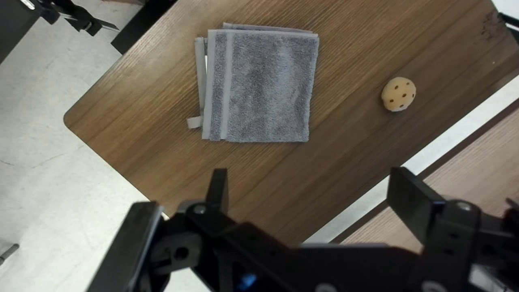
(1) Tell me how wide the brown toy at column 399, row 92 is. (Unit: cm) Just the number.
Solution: 4.7
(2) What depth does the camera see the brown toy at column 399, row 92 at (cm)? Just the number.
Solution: 46.1
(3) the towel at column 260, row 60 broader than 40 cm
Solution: No.
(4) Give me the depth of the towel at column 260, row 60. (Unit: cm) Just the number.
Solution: 44.4
